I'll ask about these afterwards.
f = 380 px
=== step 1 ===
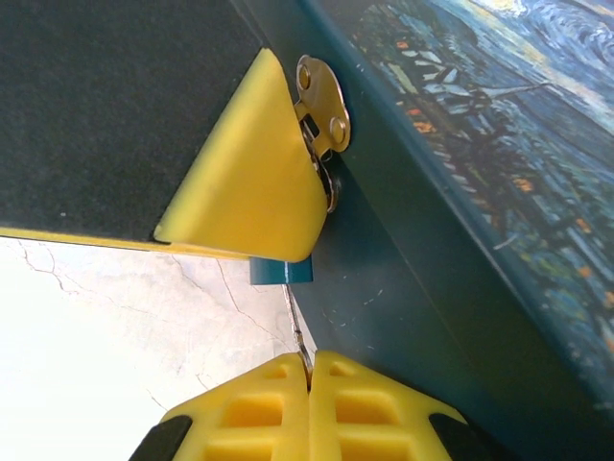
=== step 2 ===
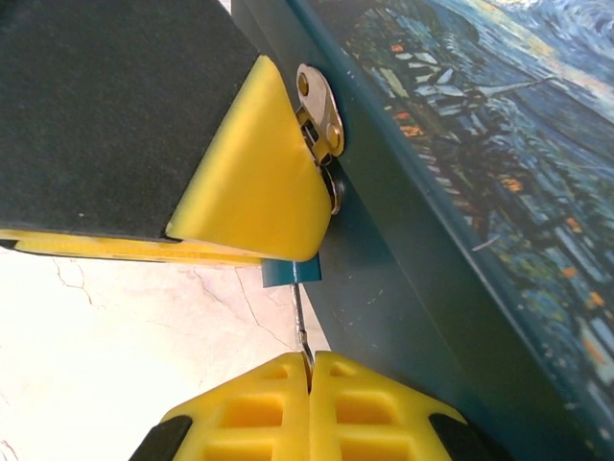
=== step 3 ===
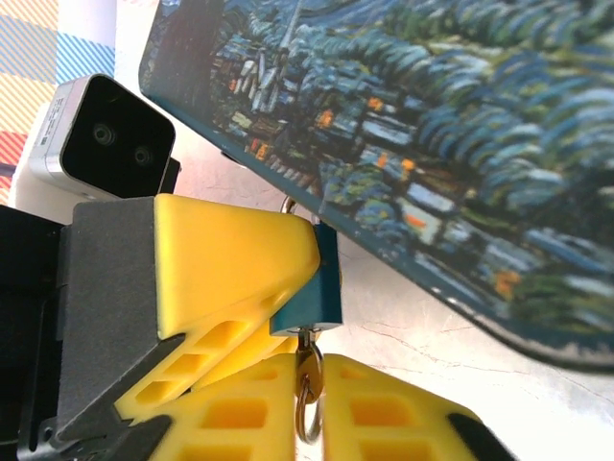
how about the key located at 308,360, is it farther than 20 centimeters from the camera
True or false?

false

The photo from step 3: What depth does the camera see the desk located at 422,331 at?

15.2 centimeters

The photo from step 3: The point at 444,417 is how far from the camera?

6.2 centimeters

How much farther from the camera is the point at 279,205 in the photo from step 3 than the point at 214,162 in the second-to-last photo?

17.5 centimeters

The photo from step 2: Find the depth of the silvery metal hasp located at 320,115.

7.9 centimeters

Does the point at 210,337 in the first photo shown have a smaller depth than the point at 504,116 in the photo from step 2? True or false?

false

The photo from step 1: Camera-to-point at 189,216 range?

5.3 centimeters

